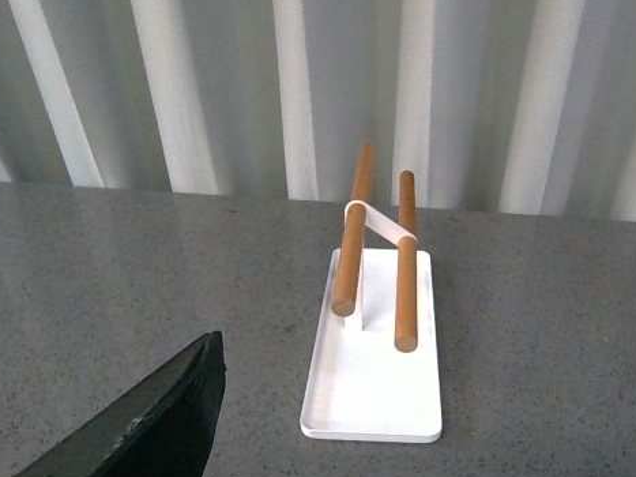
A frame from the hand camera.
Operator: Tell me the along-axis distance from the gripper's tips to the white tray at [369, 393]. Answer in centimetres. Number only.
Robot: 24.4
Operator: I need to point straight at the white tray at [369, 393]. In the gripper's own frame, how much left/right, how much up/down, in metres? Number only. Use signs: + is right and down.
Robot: -0.026, 0.258
